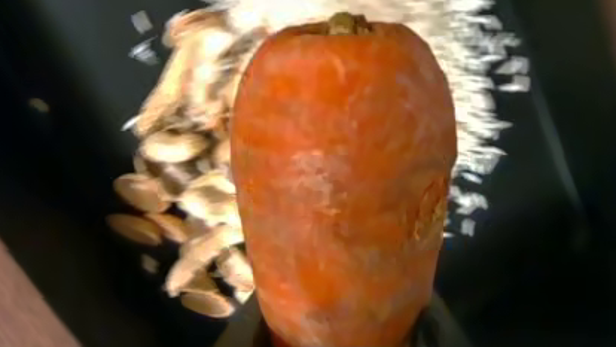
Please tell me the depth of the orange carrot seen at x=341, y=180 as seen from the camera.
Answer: Around 5.8 centimeters.
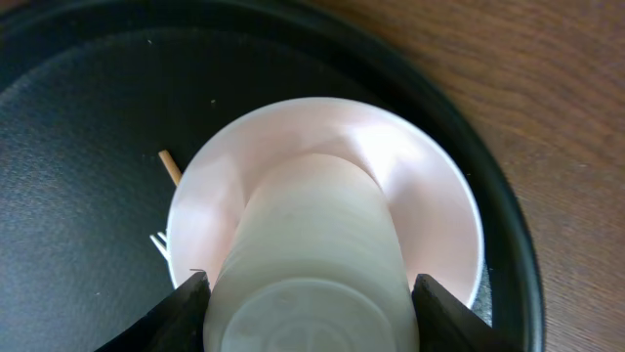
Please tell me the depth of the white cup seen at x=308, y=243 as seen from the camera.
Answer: Around 8.3 centimeters.
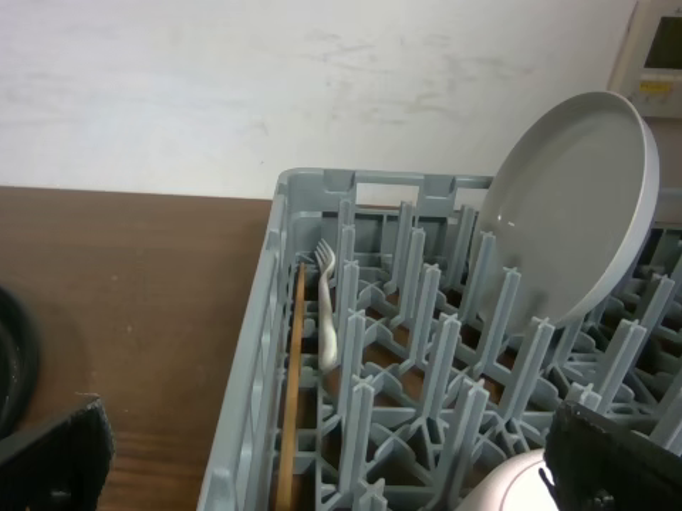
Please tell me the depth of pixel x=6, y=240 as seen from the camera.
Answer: Around 48.2 centimeters.
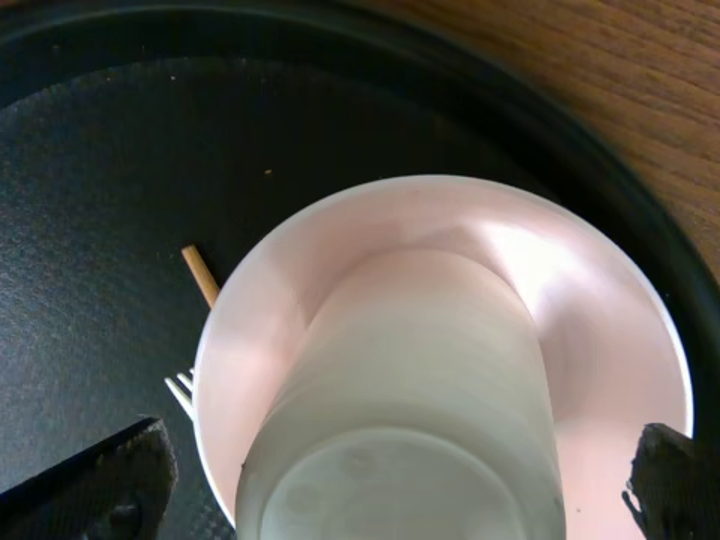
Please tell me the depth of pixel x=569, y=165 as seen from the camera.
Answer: Around 14.1 centimeters.
